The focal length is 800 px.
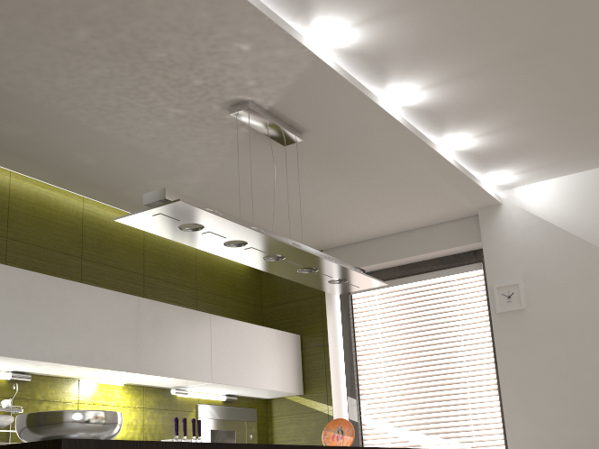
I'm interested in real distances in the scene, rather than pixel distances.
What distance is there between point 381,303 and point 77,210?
2292 mm

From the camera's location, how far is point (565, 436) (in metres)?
4.60

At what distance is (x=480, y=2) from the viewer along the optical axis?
10.3 ft

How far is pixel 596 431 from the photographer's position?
452 centimetres

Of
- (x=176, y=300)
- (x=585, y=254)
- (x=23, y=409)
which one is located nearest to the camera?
(x=23, y=409)

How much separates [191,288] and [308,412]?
124cm

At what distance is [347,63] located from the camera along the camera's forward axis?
139 inches

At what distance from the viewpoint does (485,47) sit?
3.46 meters

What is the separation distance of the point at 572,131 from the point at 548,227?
0.81 metres

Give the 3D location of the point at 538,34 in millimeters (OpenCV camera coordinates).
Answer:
(1002, -795, 3385)

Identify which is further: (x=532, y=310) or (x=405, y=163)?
(x=532, y=310)

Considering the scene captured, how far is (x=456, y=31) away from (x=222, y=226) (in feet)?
4.12

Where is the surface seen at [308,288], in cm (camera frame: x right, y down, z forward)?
(7, 48, 592)

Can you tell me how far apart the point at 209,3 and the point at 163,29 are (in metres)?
0.24

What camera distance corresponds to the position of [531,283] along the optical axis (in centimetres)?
492

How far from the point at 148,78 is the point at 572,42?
1819 millimetres

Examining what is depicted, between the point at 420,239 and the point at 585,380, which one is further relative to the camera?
the point at 420,239

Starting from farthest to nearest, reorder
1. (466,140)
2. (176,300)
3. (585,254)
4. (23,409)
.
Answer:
(176,300), (585,254), (466,140), (23,409)

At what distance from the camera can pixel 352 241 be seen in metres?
5.75

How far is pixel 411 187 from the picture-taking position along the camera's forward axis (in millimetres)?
4769

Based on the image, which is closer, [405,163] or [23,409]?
[23,409]

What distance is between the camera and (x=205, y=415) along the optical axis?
17.2 feet

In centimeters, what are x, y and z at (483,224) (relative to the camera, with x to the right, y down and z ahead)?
(119, 0, 519)
